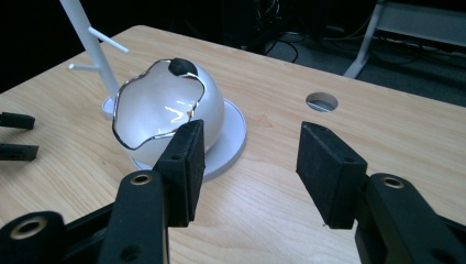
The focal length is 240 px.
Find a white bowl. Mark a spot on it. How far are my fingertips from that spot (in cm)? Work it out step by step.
Where the fingertips would meet: at (251, 145), depth ≈ 11.2 cm
White bowl: at (172, 96), depth ≈ 32.5 cm
Forward = object depth − fingertip depth = 32.5 − 11.2 = 21.3 cm
Right of the fingertips ≈ -9.1 cm
Down from the fingertips ≈ -5.5 cm
Straight-line distance = √(forward² + right² + down²) = √(21.3² + (-9.1)² + (-5.5)²) = 23.8 cm
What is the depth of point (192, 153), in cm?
8.2
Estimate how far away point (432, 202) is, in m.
0.257
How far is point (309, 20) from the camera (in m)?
1.567
